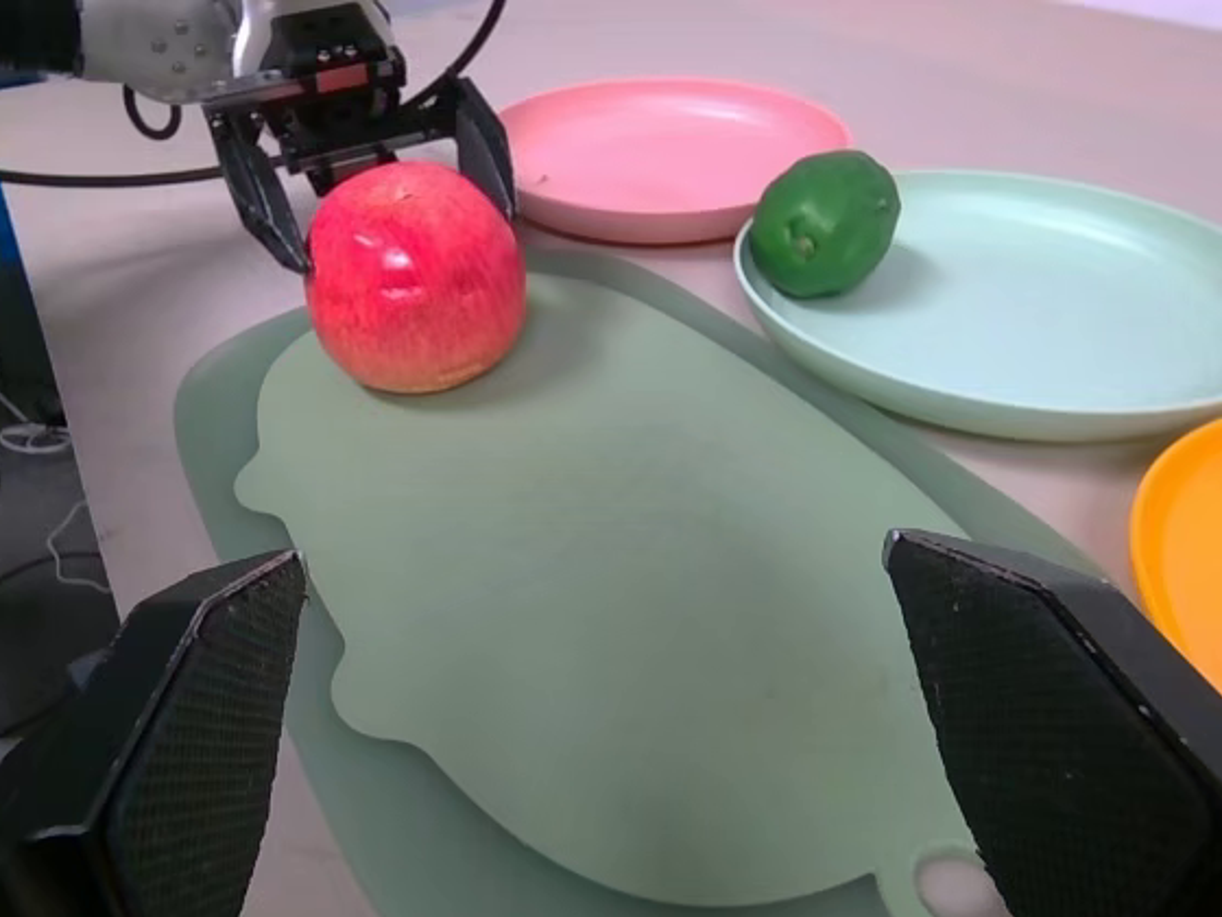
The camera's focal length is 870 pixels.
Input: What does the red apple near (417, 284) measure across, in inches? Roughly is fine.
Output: About 3 inches
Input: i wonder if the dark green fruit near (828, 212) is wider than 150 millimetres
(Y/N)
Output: N
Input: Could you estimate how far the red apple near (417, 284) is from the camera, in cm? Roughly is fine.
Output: About 28 centimetres
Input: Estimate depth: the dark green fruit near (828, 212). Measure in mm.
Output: About 323 millimetres
